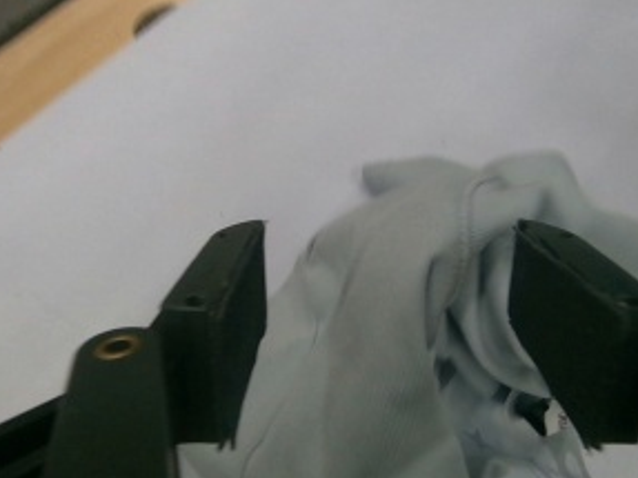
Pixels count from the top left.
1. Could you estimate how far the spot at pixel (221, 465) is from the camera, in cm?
22.5 centimetres
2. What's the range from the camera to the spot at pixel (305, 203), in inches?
11.2 inches
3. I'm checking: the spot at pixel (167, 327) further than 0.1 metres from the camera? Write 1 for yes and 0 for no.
0
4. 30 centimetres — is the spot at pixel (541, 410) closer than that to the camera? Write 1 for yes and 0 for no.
1
